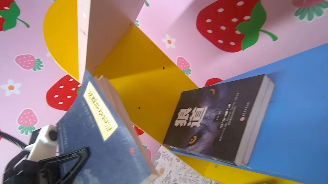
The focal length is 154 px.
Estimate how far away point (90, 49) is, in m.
0.203
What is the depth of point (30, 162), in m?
0.222
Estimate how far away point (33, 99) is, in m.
0.632
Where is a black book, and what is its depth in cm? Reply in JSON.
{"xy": [219, 120], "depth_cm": 26.7}
